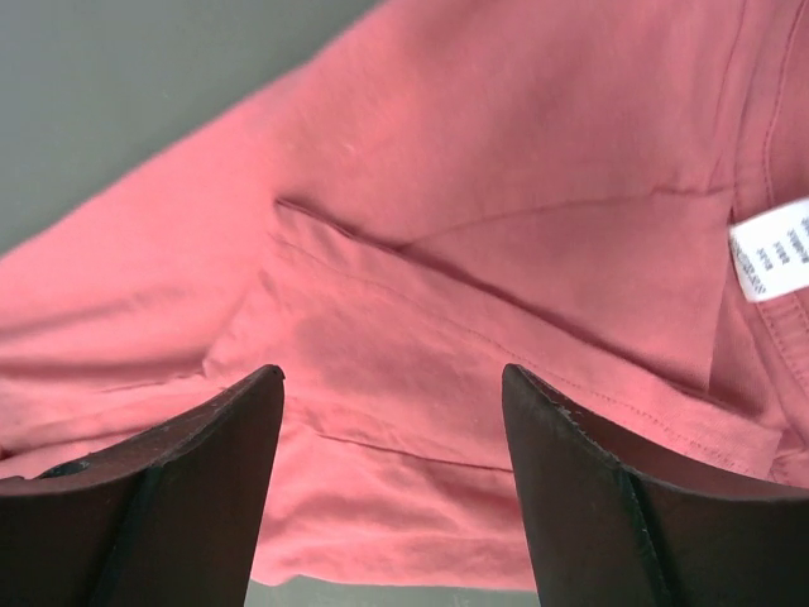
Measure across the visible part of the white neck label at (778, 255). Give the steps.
Real size: about 2.5 cm
Edge pixels: (764, 212), (791, 292)
Size in pixels = sqrt((791 - 764)^2 + (292 - 212)^2) = 84 px
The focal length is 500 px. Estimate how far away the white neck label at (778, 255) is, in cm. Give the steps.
Distance from the camera = focal length * real size / size in pixels = 500 * 2.5 / 84 = 14.9 cm
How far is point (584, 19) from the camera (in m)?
0.15
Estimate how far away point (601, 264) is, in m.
0.16
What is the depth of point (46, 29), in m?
0.24
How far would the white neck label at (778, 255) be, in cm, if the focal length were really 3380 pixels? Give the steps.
Distance from the camera = focal length * real size / size in pixels = 3380 * 2.5 / 84 = 100.6 cm
